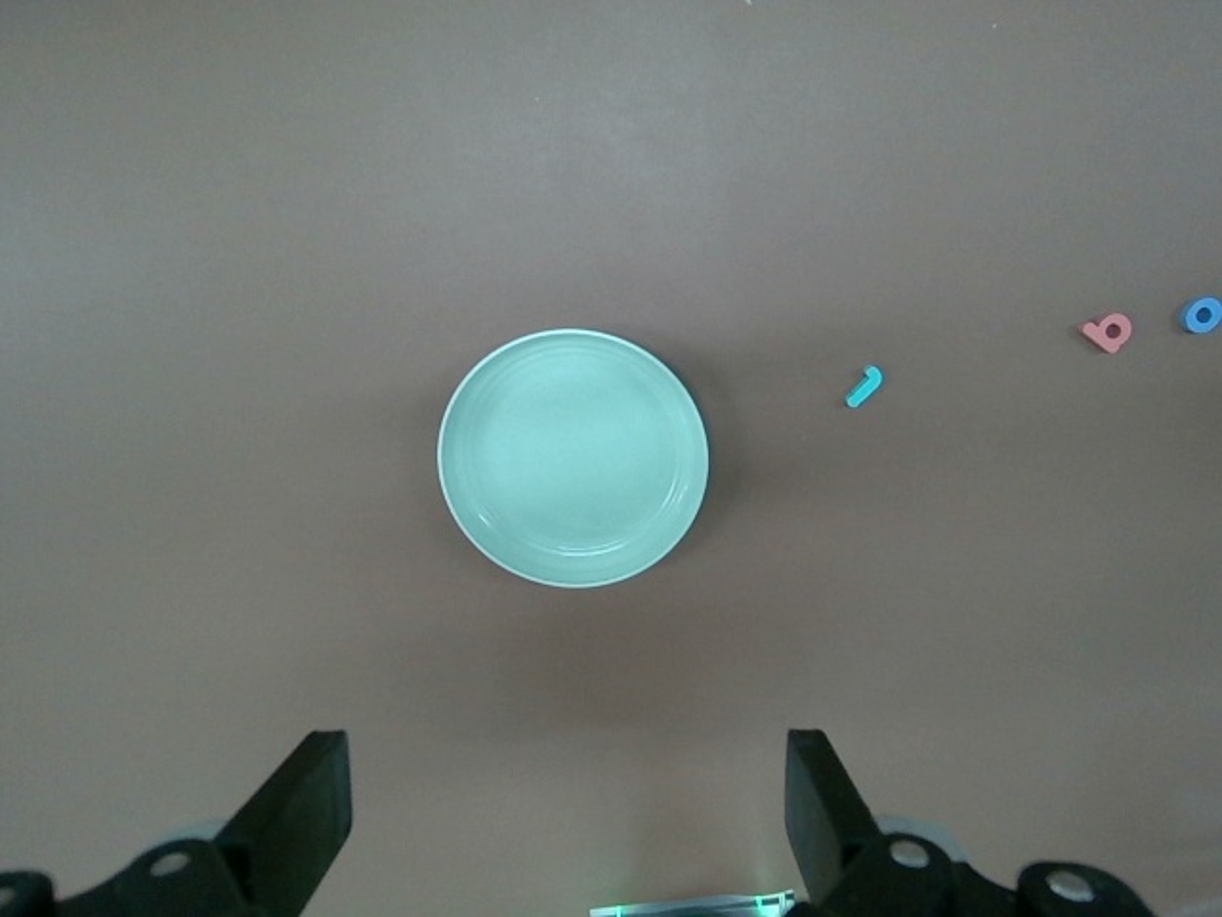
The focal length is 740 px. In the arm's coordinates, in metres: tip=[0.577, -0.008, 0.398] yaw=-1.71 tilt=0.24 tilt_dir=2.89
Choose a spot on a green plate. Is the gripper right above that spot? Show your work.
Green plate: pixel (575, 444)
Spot straight below the gripper: (616, 375)
Error right in the image ≈ -0.032 m
Error up in the image ≈ -0.051 m
Image right, in the arm's axes = (cos(yaw), sin(yaw)) = (cos(-1.71), sin(-1.71)) = (-0.139, -0.990)
Image up, in the arm's axes = (-sin(yaw), cos(yaw)) = (0.990, -0.139)
Move = error right * image right + error up * image up = -0.032 * (-0.139, -0.990) + (-0.051) * (0.990, -0.139) = (-0.046, 0.039) m
New position = tip + move = (0.577, -0.008) + (-0.046, 0.039) = (0.531, 0.031) m
Length of the move = sqrt((-0.046)^2 + 0.039^2) = 0.060 m
Lined up (within 0.02 m)? 0.060 >= 0.02, so no
